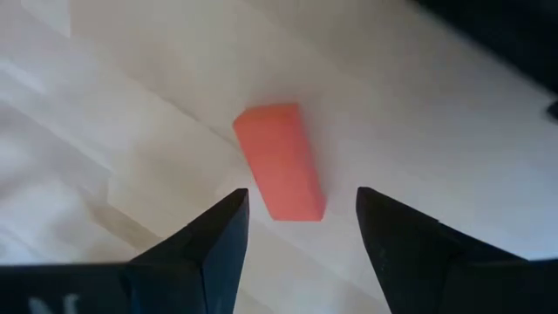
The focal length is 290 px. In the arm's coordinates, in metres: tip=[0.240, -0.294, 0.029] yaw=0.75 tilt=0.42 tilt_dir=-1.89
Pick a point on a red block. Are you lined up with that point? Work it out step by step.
Red block: at (281, 161)
Where the gripper would land: (325, 157)
Offset right in the image ≈ -0.019 m
Offset up in the image ≈ 0.000 m
Image right, in the arm's axes = (cos(yaw), sin(yaw)) = (cos(0.75), sin(0.75)) = (0.732, 0.682)
Image up, in the arm's axes = (-sin(yaw), cos(yaw)) = (-0.682, 0.732)
Move = offset right * image right + offset up * image up = -0.019 * (0.732, 0.682) + 0.000 * (-0.682, 0.732) = (-0.014, -0.013) m
New position = tip + move = (0.240, -0.294) + (-0.014, -0.013) = (0.226, -0.307) m
Distance to move = sqrt((-0.014)^2 + (-0.013)^2) = 0.019 m
Lined up (within 0.02 m)? 0.019 < 0.02, so yes
